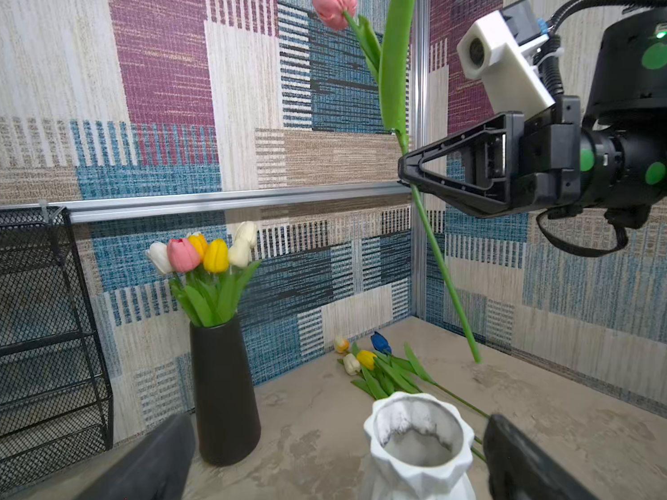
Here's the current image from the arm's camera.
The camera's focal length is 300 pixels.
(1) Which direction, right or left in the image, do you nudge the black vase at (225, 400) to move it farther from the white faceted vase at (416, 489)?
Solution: left
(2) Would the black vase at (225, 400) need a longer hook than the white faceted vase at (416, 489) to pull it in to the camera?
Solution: yes
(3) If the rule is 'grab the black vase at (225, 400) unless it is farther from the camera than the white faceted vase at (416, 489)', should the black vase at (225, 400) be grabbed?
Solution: no
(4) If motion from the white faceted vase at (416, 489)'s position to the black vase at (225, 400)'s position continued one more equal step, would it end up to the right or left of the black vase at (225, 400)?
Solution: left
